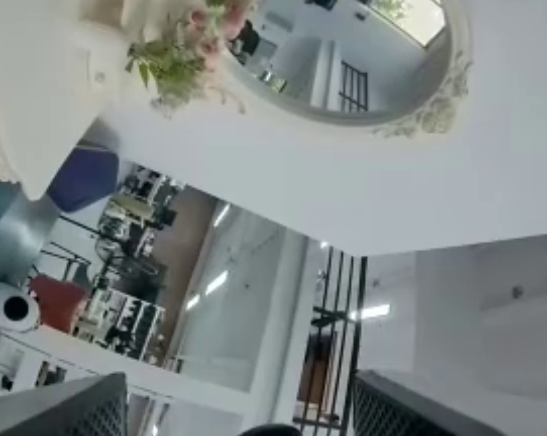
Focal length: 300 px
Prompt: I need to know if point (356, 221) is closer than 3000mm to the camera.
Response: Yes.

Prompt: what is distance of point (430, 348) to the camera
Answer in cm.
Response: Roughly 436.6cm.

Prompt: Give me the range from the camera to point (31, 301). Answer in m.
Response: Roughly 1.844m.

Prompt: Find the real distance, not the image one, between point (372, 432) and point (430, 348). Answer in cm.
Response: Roughly 532.8cm.

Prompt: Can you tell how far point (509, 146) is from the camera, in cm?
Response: Roughly 76.0cm.

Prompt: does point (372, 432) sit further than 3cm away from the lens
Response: Yes.

